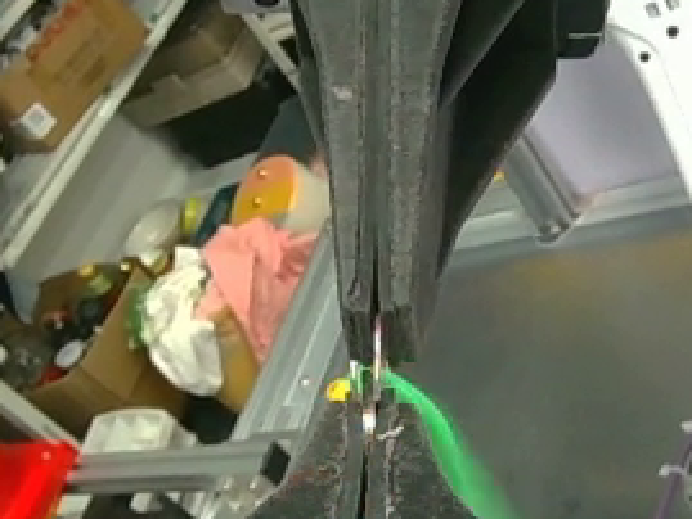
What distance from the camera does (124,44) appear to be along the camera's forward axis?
241.7cm

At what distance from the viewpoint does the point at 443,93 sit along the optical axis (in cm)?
15.3

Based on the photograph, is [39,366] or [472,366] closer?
[472,366]

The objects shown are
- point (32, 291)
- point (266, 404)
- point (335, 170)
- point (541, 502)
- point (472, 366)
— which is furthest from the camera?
point (32, 291)

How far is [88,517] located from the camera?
3.208 ft

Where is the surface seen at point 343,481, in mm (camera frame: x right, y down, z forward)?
(0, 24, 110)

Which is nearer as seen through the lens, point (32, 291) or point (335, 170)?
point (335, 170)

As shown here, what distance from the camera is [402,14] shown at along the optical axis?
14.5cm

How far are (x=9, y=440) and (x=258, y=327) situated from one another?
57.8 centimetres

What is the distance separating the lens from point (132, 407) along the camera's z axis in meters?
2.165

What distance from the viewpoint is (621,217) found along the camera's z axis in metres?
0.835

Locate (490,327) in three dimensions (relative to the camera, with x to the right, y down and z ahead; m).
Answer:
(0.121, 0.057, 0.840)

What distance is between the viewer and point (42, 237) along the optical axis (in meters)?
2.573

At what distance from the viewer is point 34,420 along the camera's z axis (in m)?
2.074

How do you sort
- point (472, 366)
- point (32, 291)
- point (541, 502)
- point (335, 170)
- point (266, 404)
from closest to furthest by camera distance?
point (335, 170)
point (541, 502)
point (472, 366)
point (266, 404)
point (32, 291)

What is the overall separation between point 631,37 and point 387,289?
401mm

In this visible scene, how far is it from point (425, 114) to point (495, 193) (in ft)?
2.686

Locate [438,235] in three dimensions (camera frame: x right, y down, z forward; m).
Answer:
(0.015, -0.004, 0.158)

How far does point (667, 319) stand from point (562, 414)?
0.348 ft

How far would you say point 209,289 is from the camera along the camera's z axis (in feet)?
7.072

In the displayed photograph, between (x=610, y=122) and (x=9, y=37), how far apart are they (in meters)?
1.754

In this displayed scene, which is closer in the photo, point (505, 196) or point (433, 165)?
point (433, 165)

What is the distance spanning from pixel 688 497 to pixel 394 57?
0.553 meters
